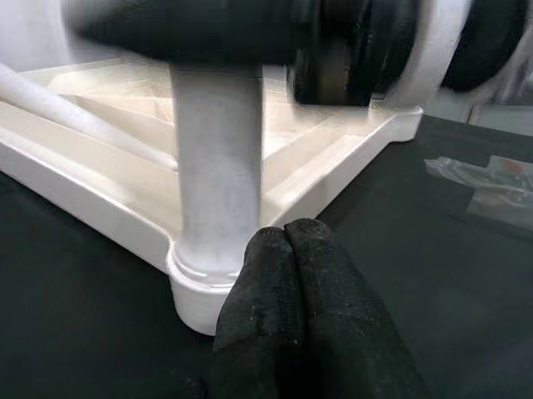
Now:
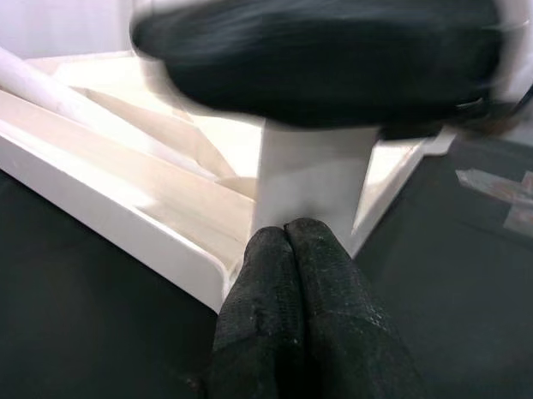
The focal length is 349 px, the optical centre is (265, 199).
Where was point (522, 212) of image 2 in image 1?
[486, 197]
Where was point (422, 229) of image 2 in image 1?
[387, 217]
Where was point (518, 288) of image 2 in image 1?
[472, 265]
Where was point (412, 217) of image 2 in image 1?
[379, 205]
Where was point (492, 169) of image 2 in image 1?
[460, 156]
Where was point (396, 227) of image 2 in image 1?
[362, 216]
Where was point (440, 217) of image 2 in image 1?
[406, 205]
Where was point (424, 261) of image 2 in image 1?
[386, 246]
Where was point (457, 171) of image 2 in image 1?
[426, 160]
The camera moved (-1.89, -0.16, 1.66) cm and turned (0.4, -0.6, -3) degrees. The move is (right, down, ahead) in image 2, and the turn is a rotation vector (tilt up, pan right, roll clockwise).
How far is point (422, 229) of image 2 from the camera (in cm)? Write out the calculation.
In image 1: (387, 217)
Lens distortion: small
With the camera's turn undone = (387, 217) rotated by (-0.4, 0.6, 3) degrees = (390, 226)
Parallax in x = 390 - 422 = -32 px
Pixels from centre = 390 - 265 = 125 px
Depth = (focal length * move right - pixels from centre * move ahead) / parallax = (349 * (-1.89) - 125 * 1.66) / (-32) = (-659.61 - 207.5) / (-32) = -867.11 / (-32) = 27.1 cm
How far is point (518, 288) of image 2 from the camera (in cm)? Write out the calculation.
In image 1: (472, 265)
Lens distortion: small
With the camera's turn undone = (472, 265) rotated by (-0.4, 0.6, 3) degrees = (473, 279)
Parallax in x = 473 - 518 = -45 px
Pixels from centre = 473 - 265 = 208 px
Depth = (focal length * move right - pixels from centre * move ahead) / parallax = (349 * (-1.89) - 208 * 1.66) / (-45) = (-659.61 - 345.28) / (-45) = -1004.89 / (-45) = 22.3 cm
